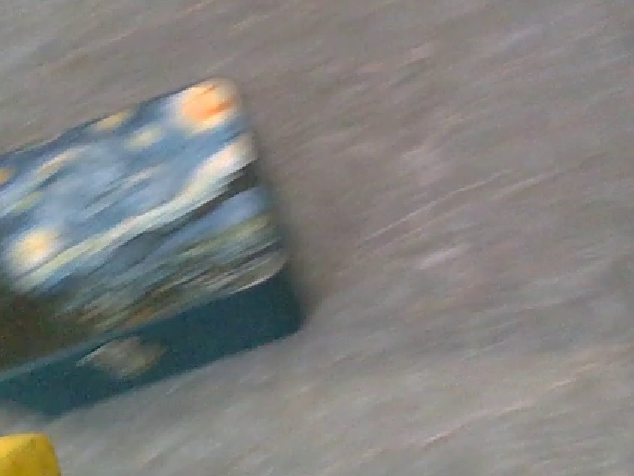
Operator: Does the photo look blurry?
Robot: Yes, it does.
Operator: which one is more distant the spot at <305, 267> or the spot at <598, 360>
Answer in a sentence.
Robot: Between the spot at <305, 267> and the spot at <598, 360>, the one lying at greater depth is the spot at <305, 267>.
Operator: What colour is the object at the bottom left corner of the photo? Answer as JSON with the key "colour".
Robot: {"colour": "yellow"}
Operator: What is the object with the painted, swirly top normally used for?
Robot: It looks like a box, which is normally used for storing things.
Operator: How far away does the dark blue swirly-print box at pixel <94, 230> sit from the point where this was shot? Answer in a sentence.
Robot: Measured from the camera, the dark blue swirly-print box at pixel <94, 230> is 28.9 cm away.
Operator: Which is nearer to us in this shot, the spot at <622, 340> or the spot at <507, 179>? Answer in a sentence.
Robot: Depth-wise, of the spot at <622, 340> and the spot at <507, 179>, the nearer is the spot at <622, 340>.
